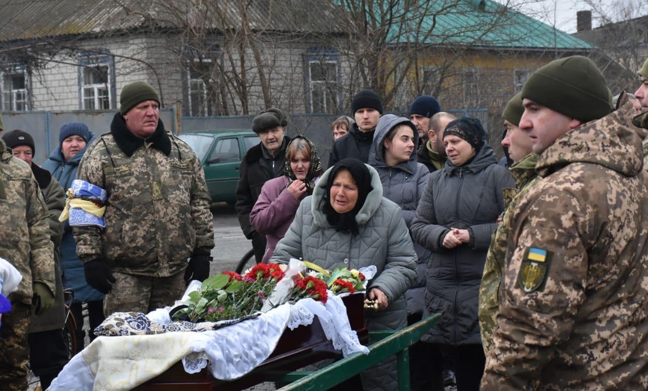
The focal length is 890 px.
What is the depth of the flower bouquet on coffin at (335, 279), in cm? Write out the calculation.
Opposite edges: (303, 263), (376, 268)
True size: about 36.1 cm
Apparent size = sqrt((376 - 303)^2 + (268 - 263)^2) = 73 px
Distance from the camera = focal length * true size / apparent size = 890 * 36.1 / 73 = 440.1 cm
